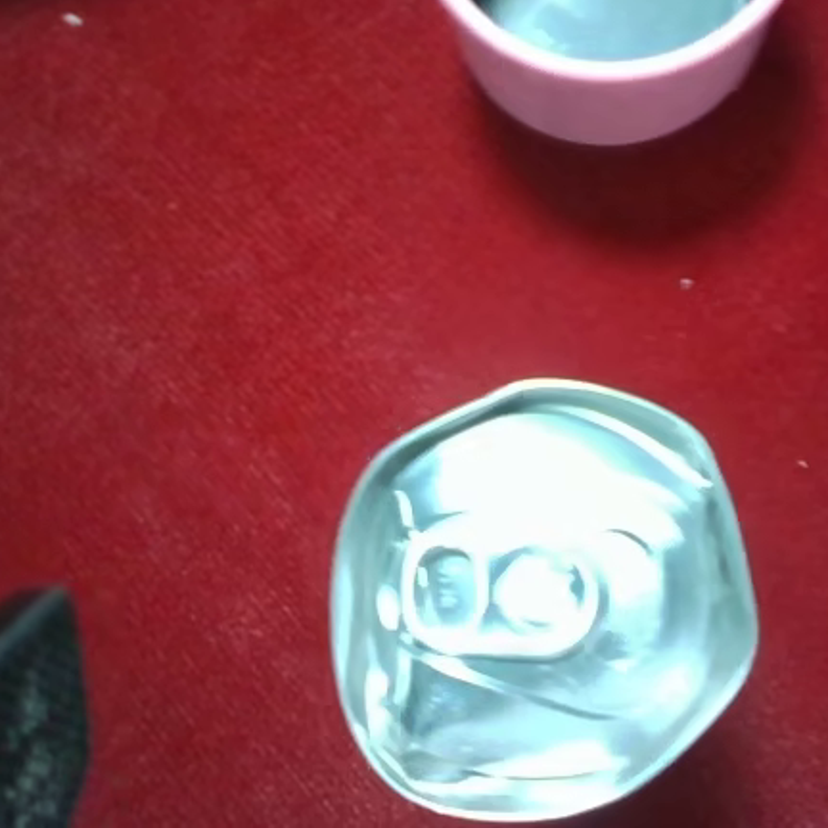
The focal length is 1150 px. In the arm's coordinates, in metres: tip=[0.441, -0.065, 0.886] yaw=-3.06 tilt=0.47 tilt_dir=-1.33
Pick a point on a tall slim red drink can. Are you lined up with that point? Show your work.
Tall slim red drink can: at (541, 620)
Going straight down, the gripper lands at: (541, 641)
Offset right in the image: about 0.000 m
Offset up in the image: about 0.003 m
Image right, in the arm's axes = (cos(yaw), sin(yaw)) = (cos(-3.06), sin(-3.06)) = (-0.997, -0.082)
Image up, in the arm's axes = (-sin(yaw), cos(yaw)) = (0.082, -0.997)
Move = offset right * image right + offset up * image up = 0.000 * (-0.997, -0.082) + 0.003 * (0.082, -0.997) = (0.000, -0.003) m
Target = tip + move = (0.441, -0.065) + (0.000, -0.003) = (0.441, -0.068) m
Length of the move = sqrt(0.000^2 + (-0.003)^2) = 0.003 m
Lined up (within 0.02 m)? 0.003 < 0.02, so yes
